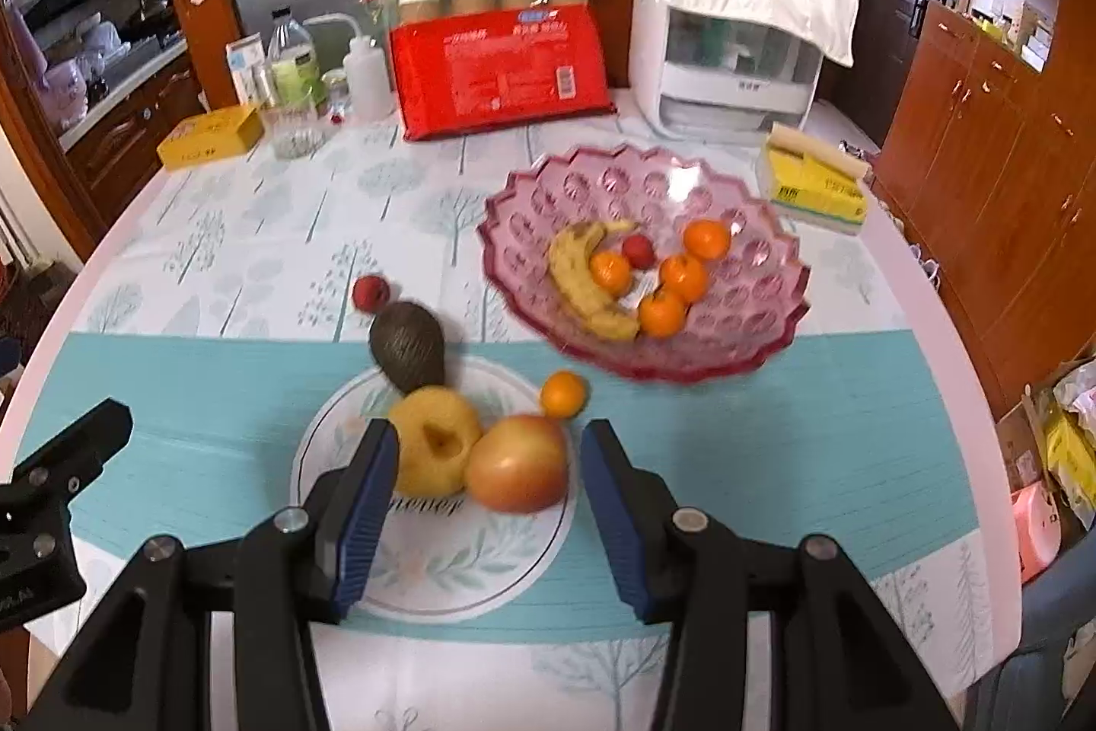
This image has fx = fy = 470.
- the banana/the yellow pear farther from lens: the banana
- farther one between the white plate and the avocado: the avocado
- the apple real width: 6 cm
- straight-line distance the avocado located at (408, 349) to the red package located at (499, 71): 40 cm
- deeper of the red package and the small red fruit: the red package
- the white appliance depth value: 46 cm
